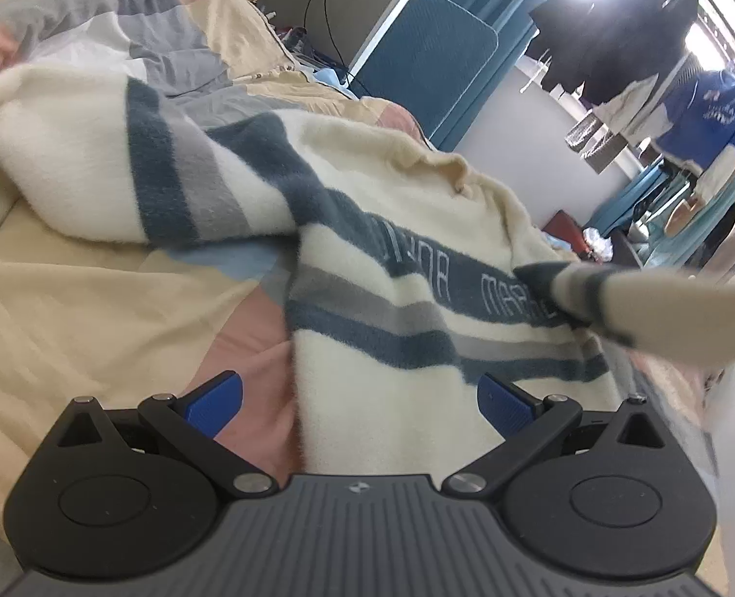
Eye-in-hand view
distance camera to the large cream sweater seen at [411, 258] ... 11.9 inches.
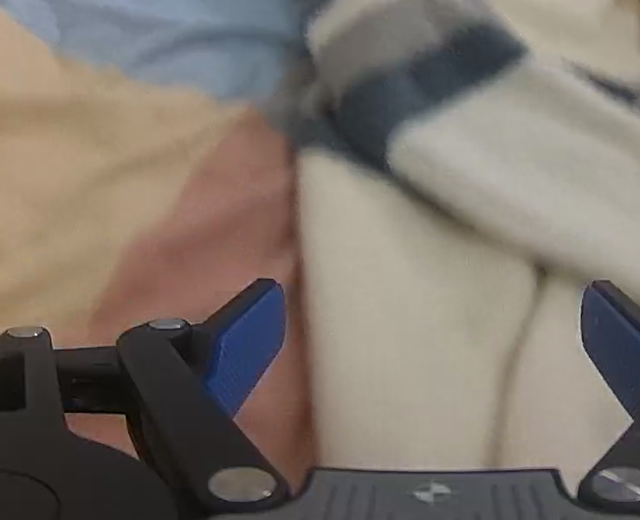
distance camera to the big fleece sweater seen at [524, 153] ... 12.1 inches.
